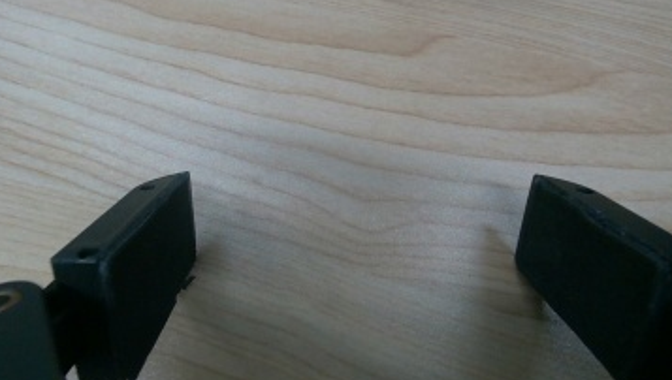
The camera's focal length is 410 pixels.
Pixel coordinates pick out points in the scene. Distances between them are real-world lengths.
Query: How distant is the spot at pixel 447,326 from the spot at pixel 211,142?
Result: 8 centimeters
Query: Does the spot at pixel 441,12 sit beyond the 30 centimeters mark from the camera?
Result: no
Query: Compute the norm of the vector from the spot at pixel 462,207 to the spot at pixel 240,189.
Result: 6 centimeters
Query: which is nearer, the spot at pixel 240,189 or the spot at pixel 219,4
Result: the spot at pixel 240,189
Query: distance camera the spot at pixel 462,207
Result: 11 centimeters
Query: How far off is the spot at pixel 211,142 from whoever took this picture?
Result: 12 centimeters
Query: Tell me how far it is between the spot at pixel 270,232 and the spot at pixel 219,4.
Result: 9 centimeters
